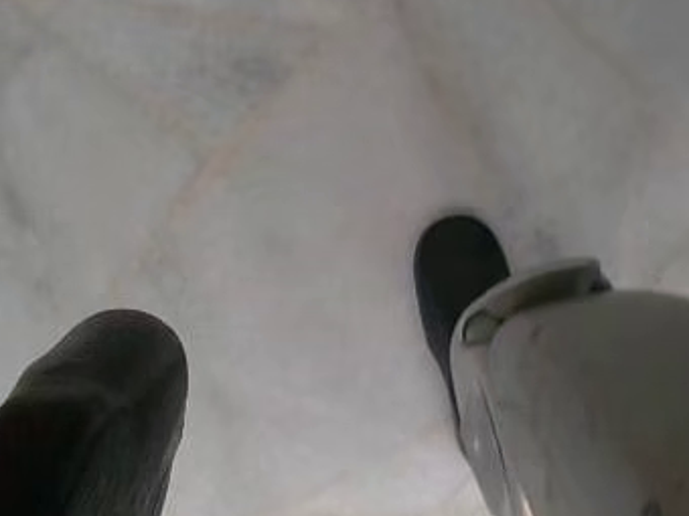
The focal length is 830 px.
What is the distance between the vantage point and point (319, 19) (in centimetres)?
58.0

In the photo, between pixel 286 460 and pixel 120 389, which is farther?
pixel 286 460

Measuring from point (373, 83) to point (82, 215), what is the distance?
0.23m

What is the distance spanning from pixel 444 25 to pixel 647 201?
18.8cm

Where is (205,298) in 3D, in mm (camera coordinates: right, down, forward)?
(-100, 29, 602)

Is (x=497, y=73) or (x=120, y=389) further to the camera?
(x=497, y=73)

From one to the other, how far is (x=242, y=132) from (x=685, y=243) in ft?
1.06

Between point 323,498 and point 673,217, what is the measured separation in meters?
0.33

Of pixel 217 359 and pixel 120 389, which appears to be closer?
pixel 120 389

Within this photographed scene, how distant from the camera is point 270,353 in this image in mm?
601

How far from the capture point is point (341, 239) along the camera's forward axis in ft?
1.93

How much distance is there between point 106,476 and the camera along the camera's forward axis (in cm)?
7.4

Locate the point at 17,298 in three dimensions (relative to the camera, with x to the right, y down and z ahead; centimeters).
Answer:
(-24.0, 3.0, 61.7)

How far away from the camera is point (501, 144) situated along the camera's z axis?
57.6 centimetres

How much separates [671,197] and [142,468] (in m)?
0.55

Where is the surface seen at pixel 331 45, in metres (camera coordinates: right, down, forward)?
(-0.008, -0.148, 0.580)

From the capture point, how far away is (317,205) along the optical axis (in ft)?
1.93

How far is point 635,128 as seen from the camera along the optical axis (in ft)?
1.86

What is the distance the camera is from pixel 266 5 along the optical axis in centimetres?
58.2

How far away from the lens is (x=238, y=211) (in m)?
0.59

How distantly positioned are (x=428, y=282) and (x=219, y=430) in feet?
0.63
